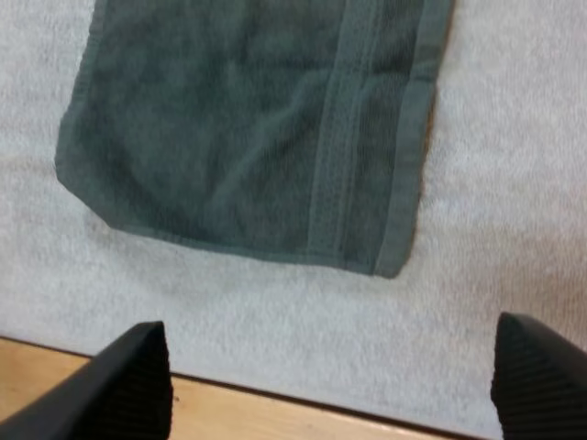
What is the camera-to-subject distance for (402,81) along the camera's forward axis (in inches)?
16.42

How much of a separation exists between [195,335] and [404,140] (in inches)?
9.05

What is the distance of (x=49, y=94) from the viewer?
523 millimetres

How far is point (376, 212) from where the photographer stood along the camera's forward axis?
0.419 meters

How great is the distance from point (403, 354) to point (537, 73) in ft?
0.723

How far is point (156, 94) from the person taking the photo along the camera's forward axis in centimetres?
47.6

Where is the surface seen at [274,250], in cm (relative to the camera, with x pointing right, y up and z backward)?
(-2.0, -1.7, -43.8)

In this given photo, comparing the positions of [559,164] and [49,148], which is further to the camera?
[49,148]

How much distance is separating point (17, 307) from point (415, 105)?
393 millimetres

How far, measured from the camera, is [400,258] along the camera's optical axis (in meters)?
0.408

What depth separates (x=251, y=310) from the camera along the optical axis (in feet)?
1.475

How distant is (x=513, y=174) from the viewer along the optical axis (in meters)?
0.394

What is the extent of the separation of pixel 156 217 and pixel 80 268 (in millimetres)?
92

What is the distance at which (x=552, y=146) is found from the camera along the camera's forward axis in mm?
387

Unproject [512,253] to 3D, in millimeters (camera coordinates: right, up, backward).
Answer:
(148, -17, -391)

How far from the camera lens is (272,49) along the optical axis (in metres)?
0.443

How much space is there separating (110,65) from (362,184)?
0.252 metres

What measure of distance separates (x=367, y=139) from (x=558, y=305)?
0.176 meters

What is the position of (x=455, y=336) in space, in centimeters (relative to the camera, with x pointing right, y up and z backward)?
(11.1, -7.7, -40.0)
